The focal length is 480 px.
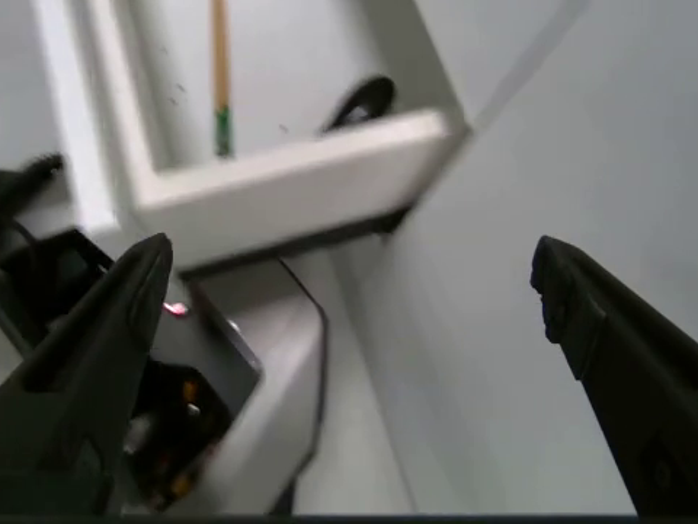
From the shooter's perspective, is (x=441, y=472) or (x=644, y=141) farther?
(x=441, y=472)

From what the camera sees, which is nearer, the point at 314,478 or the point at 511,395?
the point at 511,395

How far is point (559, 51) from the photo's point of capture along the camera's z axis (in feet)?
0.617

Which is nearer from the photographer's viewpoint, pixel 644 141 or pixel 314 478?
pixel 644 141

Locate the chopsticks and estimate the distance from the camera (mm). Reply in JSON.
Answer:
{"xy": [217, 80], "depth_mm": 447}

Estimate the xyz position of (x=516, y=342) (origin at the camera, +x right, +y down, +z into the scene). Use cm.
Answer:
(9.3, 4.5, 27.1)

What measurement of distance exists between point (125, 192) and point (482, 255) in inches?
8.07

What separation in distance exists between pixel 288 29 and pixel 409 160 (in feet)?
0.784

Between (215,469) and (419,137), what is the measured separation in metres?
0.390

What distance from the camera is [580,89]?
18.2 centimetres

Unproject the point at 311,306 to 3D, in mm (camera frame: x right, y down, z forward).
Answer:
(-44, 51, 538)

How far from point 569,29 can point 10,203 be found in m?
0.588

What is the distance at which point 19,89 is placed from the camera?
83.5 cm

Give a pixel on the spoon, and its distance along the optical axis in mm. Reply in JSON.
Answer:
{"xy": [359, 101], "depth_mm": 434}

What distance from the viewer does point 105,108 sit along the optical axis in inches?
10.28

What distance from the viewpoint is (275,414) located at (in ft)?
1.652

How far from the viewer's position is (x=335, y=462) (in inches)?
27.58

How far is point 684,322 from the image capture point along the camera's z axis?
167 millimetres

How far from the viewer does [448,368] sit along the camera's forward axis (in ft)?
1.241
